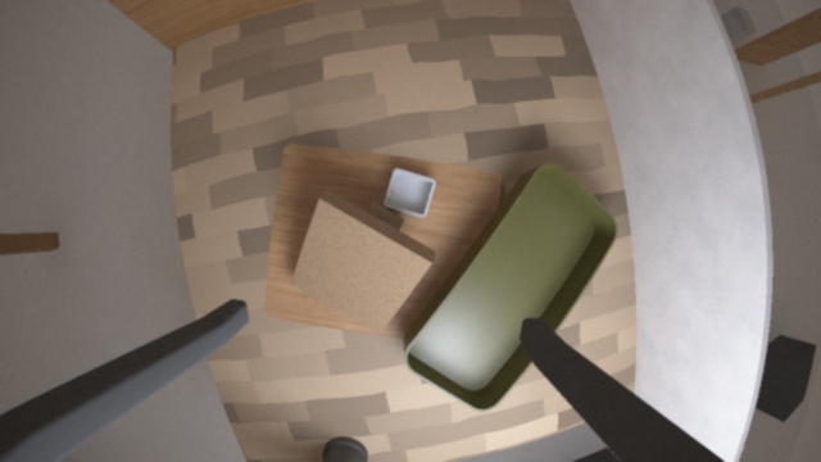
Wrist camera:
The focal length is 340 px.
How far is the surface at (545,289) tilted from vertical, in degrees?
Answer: 90
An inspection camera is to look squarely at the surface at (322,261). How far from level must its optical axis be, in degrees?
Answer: 55
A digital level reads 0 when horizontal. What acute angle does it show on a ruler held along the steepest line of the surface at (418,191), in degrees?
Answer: 0
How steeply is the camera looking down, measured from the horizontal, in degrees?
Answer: 87
